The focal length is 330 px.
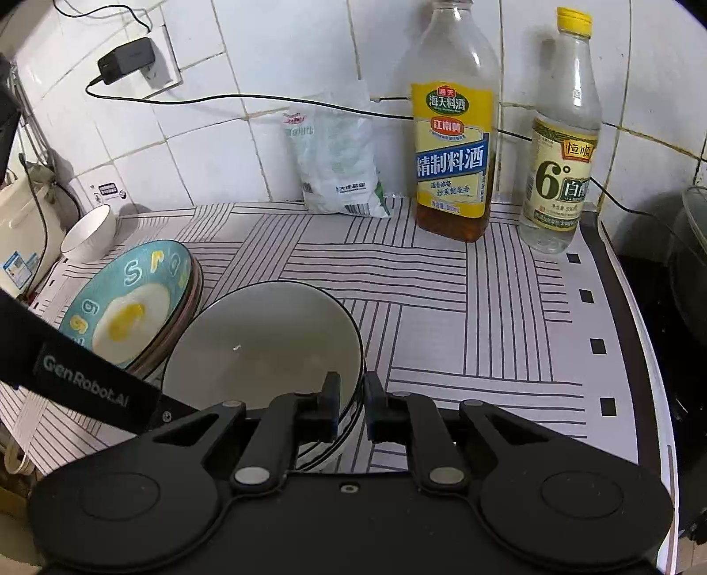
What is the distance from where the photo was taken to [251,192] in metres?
0.44

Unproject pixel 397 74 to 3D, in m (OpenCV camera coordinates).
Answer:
(0.050, -0.245, 0.279)

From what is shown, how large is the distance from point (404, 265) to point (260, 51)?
29.6cm

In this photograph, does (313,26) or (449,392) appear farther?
(313,26)

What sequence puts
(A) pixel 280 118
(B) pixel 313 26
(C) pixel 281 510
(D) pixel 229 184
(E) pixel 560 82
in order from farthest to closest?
(D) pixel 229 184
(A) pixel 280 118
(B) pixel 313 26
(E) pixel 560 82
(C) pixel 281 510

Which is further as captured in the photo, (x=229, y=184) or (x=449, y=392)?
(x=229, y=184)

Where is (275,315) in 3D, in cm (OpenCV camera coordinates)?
(-4.4, 0.4, 18.7)

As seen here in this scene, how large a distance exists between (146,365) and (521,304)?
326 mm

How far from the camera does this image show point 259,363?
0.19m

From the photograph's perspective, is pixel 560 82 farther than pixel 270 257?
No

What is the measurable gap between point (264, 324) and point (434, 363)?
13.1 cm

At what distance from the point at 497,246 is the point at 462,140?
12.2cm

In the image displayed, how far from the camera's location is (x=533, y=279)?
284mm

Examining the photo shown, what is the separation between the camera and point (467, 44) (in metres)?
0.19

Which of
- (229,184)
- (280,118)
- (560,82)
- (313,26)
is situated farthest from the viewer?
(229,184)

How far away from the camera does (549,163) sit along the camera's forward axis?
23.5 centimetres

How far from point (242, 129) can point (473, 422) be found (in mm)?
425

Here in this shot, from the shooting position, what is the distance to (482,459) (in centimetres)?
6.7

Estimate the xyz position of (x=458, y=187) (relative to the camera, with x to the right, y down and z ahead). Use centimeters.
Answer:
(10.2, -11.4, 28.4)

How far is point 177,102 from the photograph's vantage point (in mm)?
334

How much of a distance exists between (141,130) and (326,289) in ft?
1.32

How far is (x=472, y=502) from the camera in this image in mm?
49

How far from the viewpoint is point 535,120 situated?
8.95 inches
